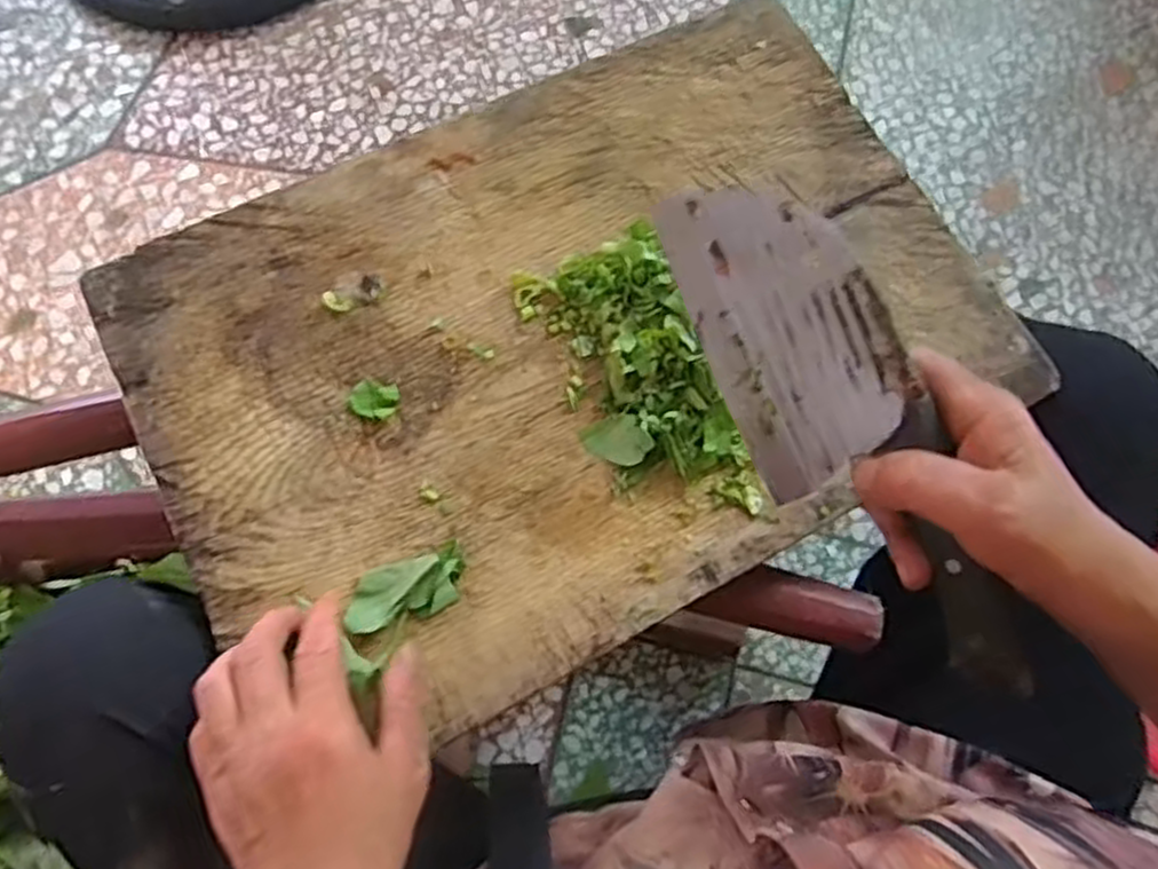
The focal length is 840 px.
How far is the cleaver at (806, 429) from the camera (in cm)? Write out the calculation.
Edge pixels: (727, 189), (977, 682)
True span ≈ 24.6 cm
Apparent span = √((977 − 727)² + (682 − 189)²) = 553 px
Distance = focal length × true span ÷ apparent span = 840 × 24.6 ÷ 553 = 37.4 cm
